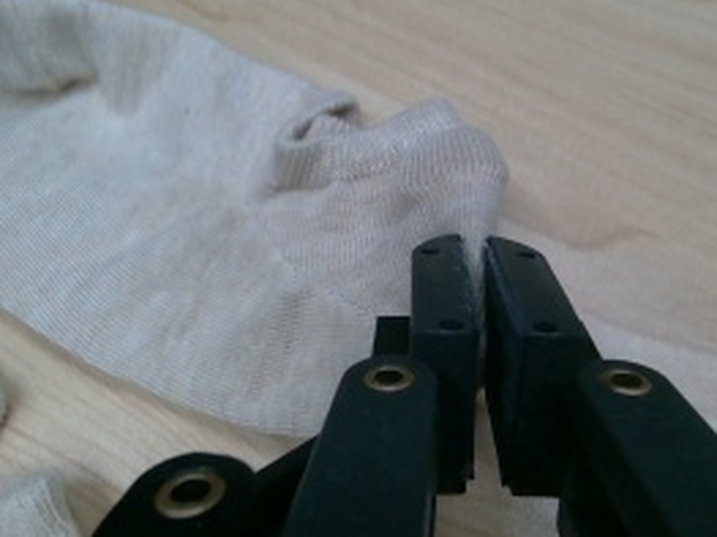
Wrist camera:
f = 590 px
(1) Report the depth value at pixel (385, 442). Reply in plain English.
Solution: 2.4 in, roughly.
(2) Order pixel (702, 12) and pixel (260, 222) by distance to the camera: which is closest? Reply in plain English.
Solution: Closer: pixel (260, 222)
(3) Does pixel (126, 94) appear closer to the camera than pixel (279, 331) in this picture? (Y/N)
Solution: N.
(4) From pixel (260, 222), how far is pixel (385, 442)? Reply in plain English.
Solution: I get 2.8 in.
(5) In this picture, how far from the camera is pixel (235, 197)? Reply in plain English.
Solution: 5.1 in.
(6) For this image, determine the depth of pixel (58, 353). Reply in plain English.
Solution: Maybe 4.5 in.
